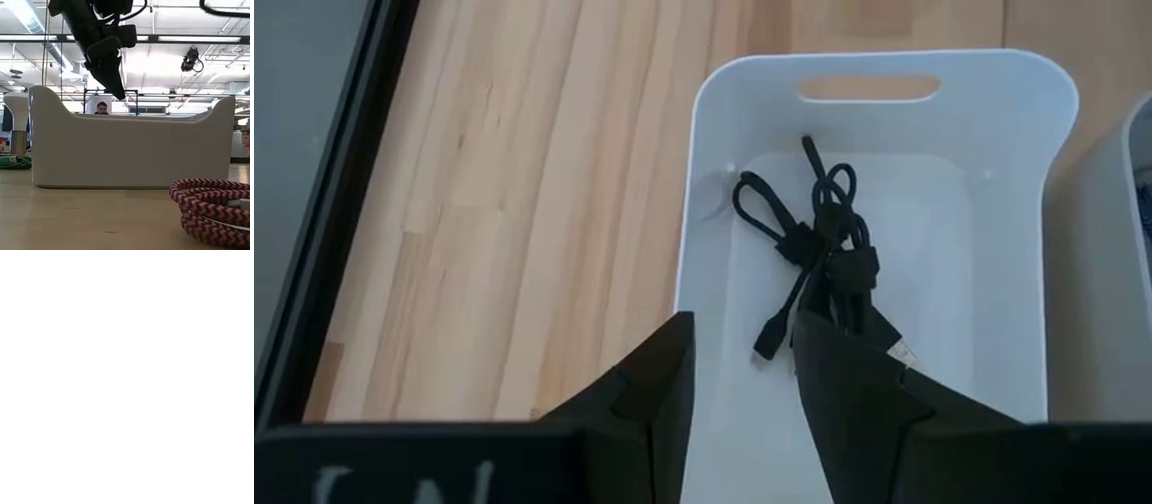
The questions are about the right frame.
the depth at the white bin @ x=1019, y=98? Measure in inches. A rough figure will do.
7

sideways move needed to align with the white bin @ x=1019, y=98? Measure in inches. A rough figure will do.
right: 4

To aim at the white bin @ x=1019, y=98, must I shift up or down in what my camera sees?
up

